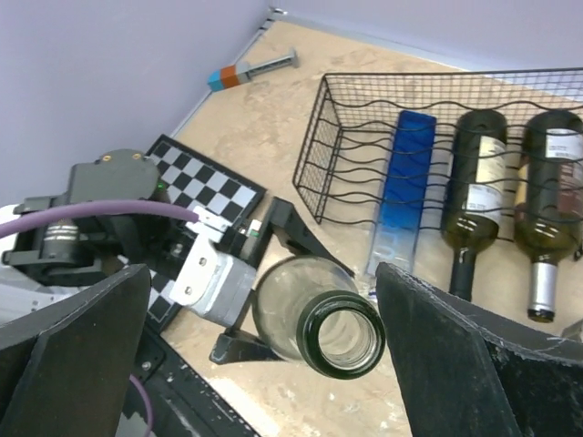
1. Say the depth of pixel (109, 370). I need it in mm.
Close to 107 mm.
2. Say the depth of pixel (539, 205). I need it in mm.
Close to 522 mm.
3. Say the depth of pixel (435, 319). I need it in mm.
Close to 100 mm.
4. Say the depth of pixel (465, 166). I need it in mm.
Close to 577 mm.
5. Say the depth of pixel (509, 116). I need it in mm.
Close to 675 mm.
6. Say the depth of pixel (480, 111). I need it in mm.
Close to 610 mm.
